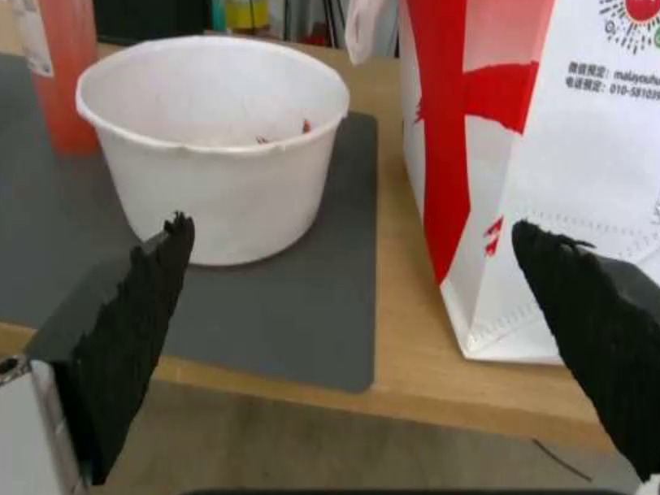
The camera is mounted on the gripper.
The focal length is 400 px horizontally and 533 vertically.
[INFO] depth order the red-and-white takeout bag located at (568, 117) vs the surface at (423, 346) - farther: the surface at (423, 346)
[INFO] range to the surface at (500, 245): 26 centimeters
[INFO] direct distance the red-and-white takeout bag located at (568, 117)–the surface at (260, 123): 33 centimeters
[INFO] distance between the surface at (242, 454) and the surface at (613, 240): 101 centimeters
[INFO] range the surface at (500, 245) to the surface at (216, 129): 33 centimeters
